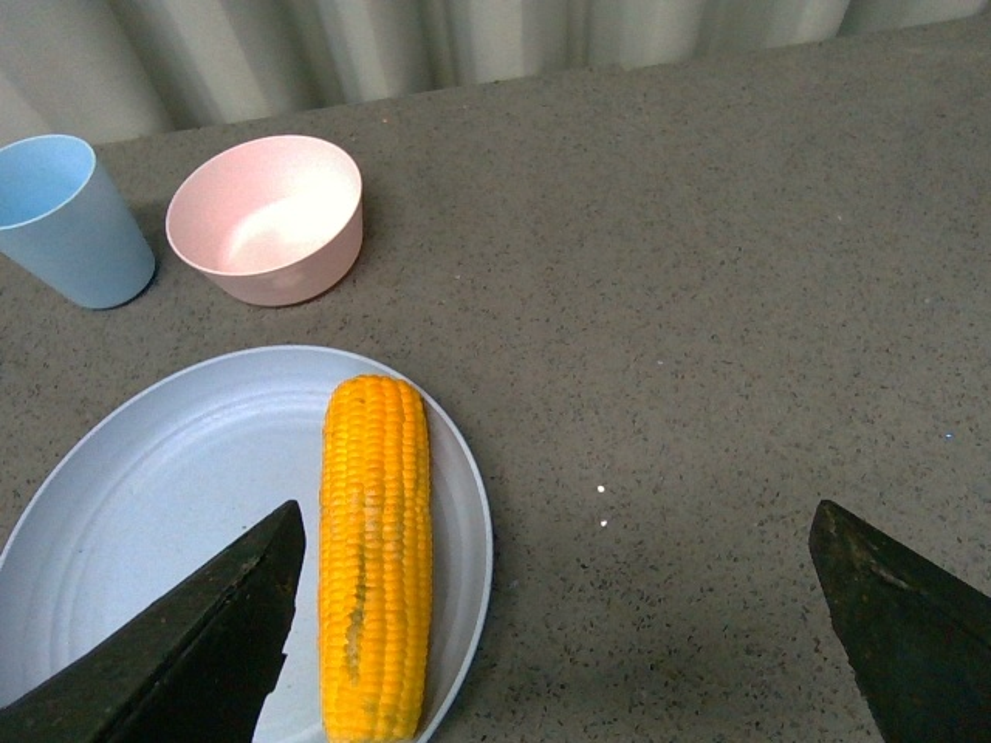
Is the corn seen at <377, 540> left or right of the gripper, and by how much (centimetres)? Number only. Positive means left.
5.6

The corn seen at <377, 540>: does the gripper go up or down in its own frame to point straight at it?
down

